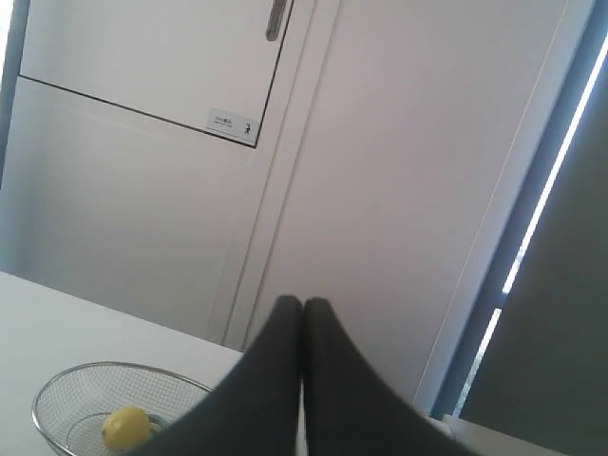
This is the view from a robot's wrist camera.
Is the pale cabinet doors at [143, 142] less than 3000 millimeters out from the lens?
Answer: Yes.
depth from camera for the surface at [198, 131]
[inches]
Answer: About 49.9 inches.
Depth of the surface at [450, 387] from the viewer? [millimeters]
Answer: About 1149 millimeters.
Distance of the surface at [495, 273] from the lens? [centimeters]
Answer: About 110.0 centimeters.
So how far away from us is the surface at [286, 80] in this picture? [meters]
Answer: About 1.184 meters.
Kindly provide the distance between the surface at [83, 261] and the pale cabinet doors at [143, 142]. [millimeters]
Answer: About 435 millimeters.
